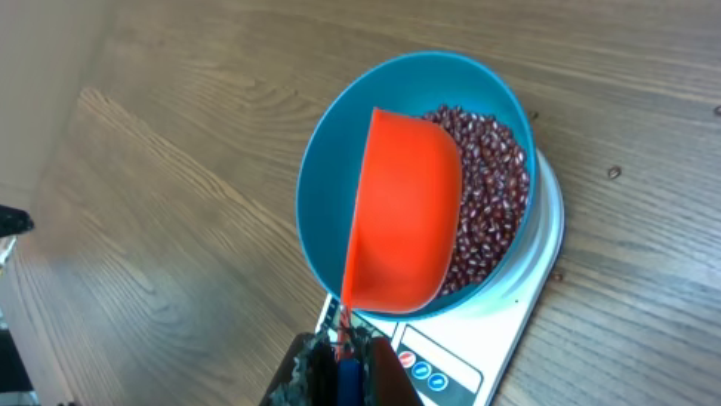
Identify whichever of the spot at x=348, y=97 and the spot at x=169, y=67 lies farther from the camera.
the spot at x=169, y=67
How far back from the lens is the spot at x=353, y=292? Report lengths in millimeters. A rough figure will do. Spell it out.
one hundred twenty-nine millimetres
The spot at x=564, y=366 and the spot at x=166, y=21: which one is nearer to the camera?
the spot at x=564, y=366
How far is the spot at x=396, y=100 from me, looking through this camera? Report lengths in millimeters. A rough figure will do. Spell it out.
three hundred forty-three millimetres
